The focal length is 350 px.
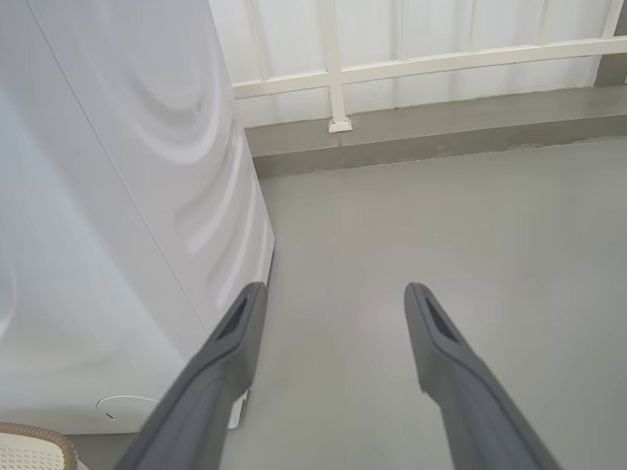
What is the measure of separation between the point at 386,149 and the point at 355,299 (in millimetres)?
572

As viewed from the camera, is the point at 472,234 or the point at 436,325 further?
the point at 472,234

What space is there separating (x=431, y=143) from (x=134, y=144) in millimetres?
914

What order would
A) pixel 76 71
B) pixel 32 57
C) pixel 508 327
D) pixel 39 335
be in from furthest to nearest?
1. pixel 508 327
2. pixel 39 335
3. pixel 76 71
4. pixel 32 57

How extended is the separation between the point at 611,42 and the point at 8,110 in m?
1.398

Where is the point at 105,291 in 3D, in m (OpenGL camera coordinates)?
(-0.179, -0.049, -0.298)

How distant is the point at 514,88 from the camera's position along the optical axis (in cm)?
121.6

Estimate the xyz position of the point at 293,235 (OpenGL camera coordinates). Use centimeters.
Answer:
(-5.1, -0.2, -87.2)

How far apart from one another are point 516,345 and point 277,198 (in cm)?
72.2

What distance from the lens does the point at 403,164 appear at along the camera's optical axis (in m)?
1.087

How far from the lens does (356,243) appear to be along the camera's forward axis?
804mm

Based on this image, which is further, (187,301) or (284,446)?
(284,446)

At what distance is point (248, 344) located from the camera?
0.274ft

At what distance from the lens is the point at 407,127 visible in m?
1.112

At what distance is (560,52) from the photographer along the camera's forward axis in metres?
1.018

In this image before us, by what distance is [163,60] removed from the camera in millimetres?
393

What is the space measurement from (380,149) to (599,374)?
0.786 metres

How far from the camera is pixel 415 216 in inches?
33.55

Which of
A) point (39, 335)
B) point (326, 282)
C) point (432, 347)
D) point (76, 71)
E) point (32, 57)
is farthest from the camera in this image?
point (326, 282)

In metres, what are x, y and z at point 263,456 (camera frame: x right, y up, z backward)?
(-0.070, -0.306, -0.454)

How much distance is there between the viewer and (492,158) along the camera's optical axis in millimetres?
1028

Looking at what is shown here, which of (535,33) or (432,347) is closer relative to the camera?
(432,347)

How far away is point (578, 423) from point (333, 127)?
99.2 centimetres
